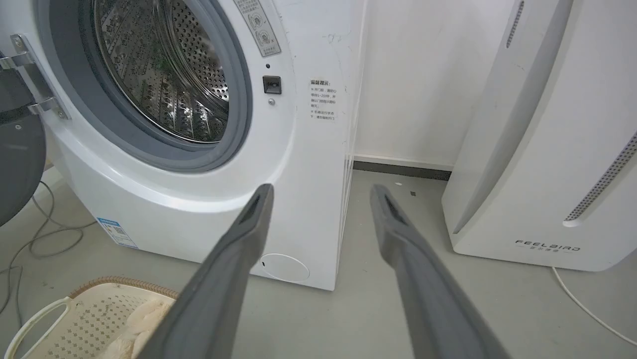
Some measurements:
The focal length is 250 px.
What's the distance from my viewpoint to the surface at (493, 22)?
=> 607 mm.
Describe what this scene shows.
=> A white front-loading washing machine stands on a grey floor with its round door open and its metal drum showing. A basket holding pale fabric sits in front of it, and a white appliance with a vent slot stands to the right. Two grey gripper fingers reach into the view from the bottom.
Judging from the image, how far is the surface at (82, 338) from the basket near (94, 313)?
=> 46 mm.
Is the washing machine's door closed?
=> No, it is open.
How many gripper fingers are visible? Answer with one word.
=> Two
